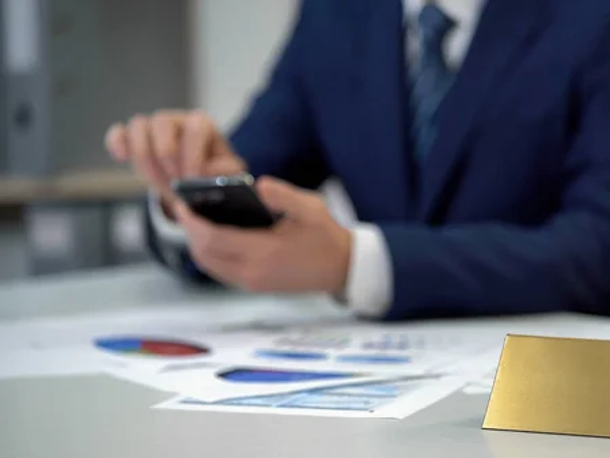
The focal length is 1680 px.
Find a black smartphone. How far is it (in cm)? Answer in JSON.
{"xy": [226, 201], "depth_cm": 150.7}
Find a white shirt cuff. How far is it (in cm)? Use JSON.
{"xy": [368, 273], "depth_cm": 157.5}
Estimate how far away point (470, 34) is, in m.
1.806
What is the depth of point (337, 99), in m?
1.979
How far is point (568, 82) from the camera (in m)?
1.768
